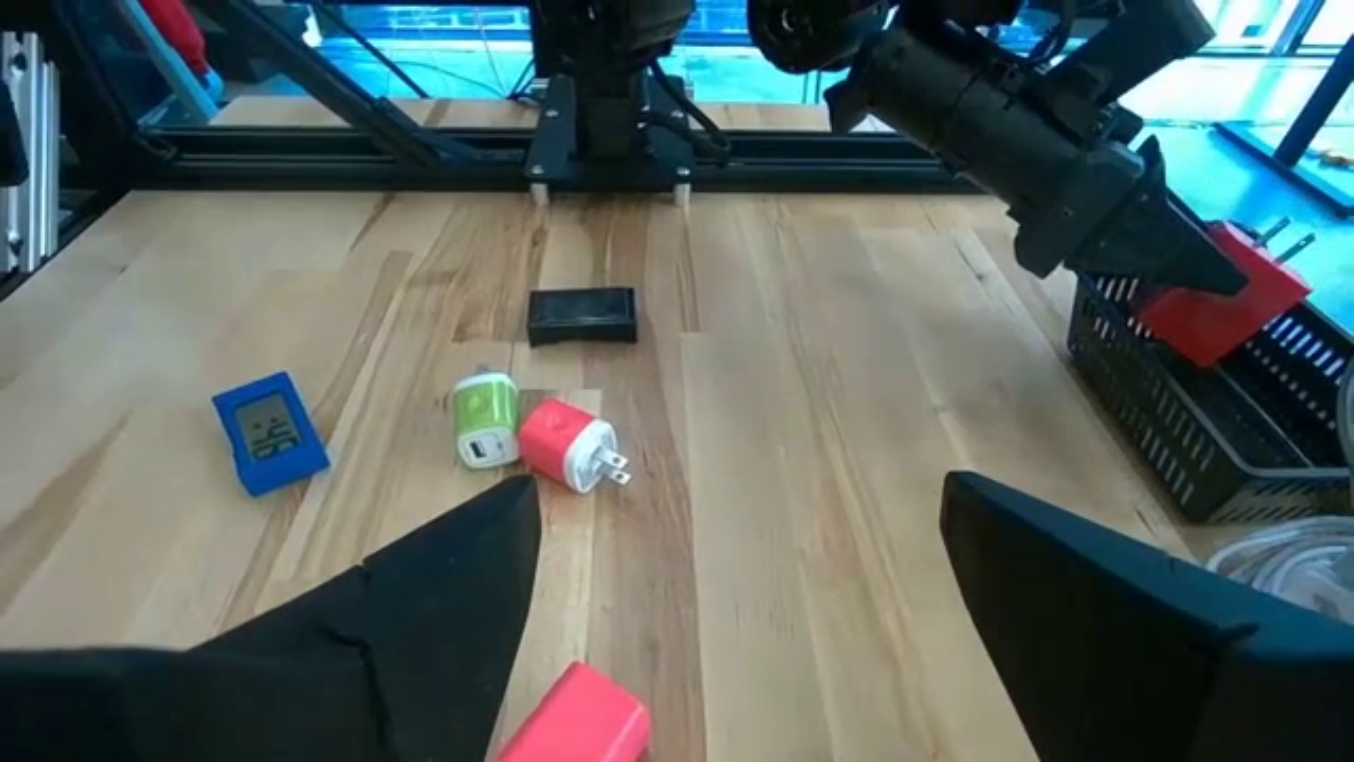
| the green cube est. width | 2.9 cm |
| more distant of the black bar / the red block | the black bar |
| length of the green cube | 4.5 cm |
